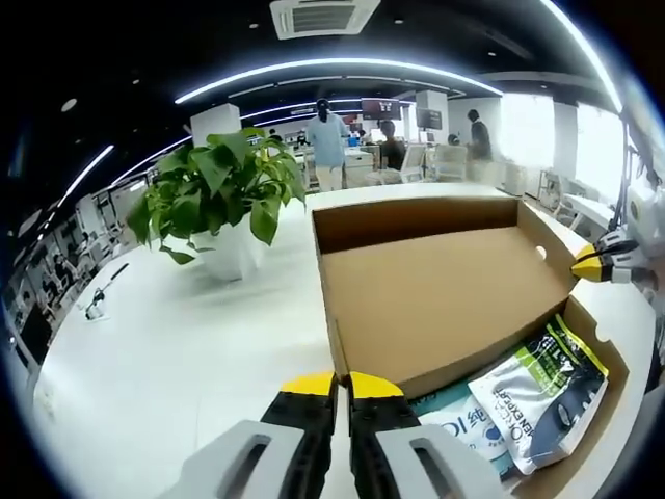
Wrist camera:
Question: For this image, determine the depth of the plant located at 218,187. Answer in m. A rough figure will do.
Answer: 0.24

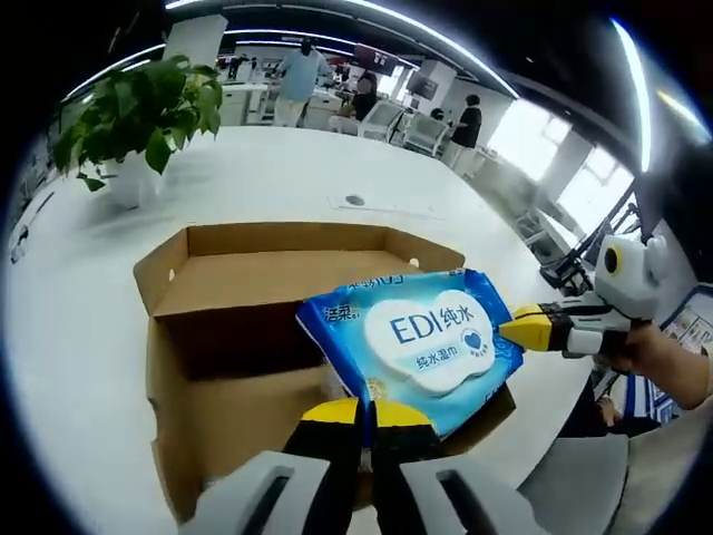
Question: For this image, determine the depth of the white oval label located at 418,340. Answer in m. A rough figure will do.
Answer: 0.14

